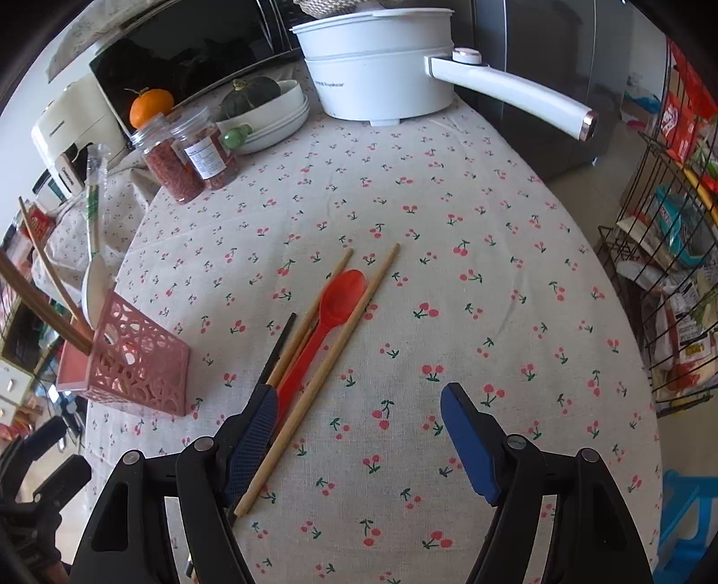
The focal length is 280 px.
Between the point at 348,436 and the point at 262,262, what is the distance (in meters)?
0.172

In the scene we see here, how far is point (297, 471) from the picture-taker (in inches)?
6.11

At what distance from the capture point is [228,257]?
256mm

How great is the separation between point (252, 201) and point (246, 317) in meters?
0.161

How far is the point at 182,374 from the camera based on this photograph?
0.197 m

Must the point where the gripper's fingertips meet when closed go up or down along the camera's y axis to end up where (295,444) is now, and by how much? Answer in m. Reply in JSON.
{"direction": "down", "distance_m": 0.047}

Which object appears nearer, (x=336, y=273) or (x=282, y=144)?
(x=336, y=273)

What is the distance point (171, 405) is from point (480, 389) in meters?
0.228

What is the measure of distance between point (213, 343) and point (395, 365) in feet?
0.501

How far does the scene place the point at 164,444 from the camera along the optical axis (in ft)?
0.576

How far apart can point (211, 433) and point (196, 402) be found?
0.104 feet

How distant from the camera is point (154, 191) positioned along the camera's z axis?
17.25 inches

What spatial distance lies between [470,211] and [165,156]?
1.263 feet

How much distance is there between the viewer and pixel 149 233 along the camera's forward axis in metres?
0.321

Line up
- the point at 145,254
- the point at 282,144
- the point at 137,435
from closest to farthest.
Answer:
the point at 137,435 < the point at 145,254 < the point at 282,144

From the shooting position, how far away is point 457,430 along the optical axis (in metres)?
0.095

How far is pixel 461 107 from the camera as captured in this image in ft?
1.074

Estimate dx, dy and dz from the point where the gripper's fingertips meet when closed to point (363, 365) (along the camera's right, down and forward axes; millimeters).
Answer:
(1, -4, 53)

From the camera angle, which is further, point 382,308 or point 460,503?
point 382,308

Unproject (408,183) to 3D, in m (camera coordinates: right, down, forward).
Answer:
(0.049, -0.136, 0.258)

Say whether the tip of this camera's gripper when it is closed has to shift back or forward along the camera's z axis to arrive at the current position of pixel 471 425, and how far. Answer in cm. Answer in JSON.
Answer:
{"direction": "back", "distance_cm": 4.5}

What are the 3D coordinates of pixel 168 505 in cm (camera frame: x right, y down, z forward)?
(-16.1, 15.9, 14.8)

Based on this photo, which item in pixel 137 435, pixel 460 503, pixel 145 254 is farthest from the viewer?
pixel 145 254

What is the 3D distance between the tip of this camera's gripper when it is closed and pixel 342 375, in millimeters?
54

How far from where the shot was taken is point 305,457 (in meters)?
0.159

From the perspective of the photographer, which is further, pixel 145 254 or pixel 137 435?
pixel 145 254

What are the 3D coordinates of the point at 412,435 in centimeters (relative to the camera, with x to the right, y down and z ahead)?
(3.1, 7.2, 15.5)
